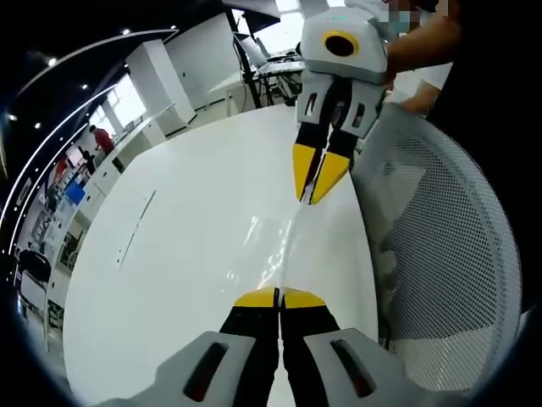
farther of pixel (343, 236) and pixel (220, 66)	Pixel (220, 66).
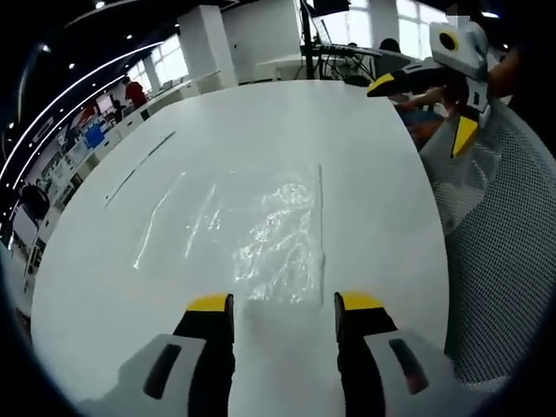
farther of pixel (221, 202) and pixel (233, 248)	Pixel (221, 202).
